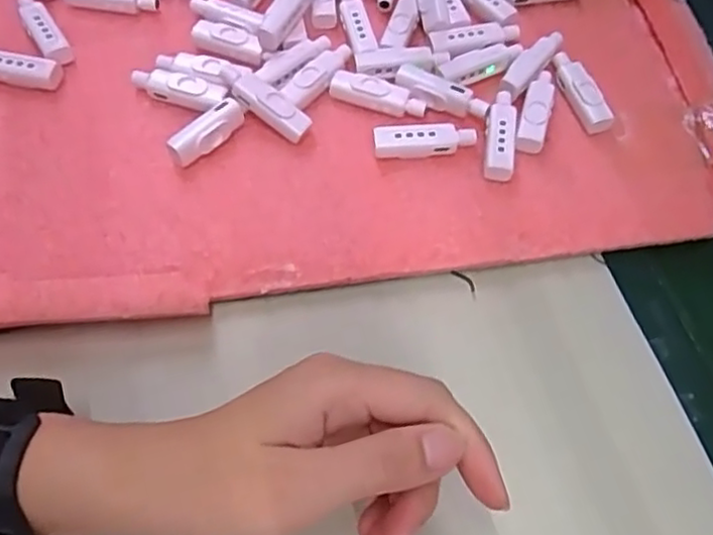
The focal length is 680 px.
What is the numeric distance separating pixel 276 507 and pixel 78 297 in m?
0.149

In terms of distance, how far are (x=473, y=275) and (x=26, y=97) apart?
0.887 feet

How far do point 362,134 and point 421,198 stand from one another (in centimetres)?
5.3

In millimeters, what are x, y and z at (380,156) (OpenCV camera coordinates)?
(13, -61, 374)

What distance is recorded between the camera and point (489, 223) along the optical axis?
360 mm

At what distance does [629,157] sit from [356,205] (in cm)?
16.1

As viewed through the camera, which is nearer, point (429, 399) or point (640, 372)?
point (429, 399)

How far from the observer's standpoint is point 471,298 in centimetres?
35.4

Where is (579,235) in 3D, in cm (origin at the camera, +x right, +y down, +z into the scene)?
(11.9, -1.7, 36.0)

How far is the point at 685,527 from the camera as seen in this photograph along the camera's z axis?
304 mm

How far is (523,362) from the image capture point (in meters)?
0.340

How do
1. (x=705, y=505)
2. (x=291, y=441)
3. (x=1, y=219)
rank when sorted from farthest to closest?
(x=1, y=219), (x=705, y=505), (x=291, y=441)

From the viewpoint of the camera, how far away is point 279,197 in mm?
365

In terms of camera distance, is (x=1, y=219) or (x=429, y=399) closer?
(x=429, y=399)

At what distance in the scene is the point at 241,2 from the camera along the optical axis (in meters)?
0.419

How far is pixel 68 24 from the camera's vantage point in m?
0.418

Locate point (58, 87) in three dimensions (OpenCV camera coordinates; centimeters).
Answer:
(-17.0, -10.3, 39.5)

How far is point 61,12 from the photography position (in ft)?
1.402

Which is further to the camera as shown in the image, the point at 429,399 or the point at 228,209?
the point at 228,209

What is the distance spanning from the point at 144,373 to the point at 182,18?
0.223 meters

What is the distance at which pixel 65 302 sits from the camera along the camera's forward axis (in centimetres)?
31.5

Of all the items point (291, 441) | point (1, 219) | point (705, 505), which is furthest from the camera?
point (1, 219)

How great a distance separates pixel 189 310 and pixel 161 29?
0.197m
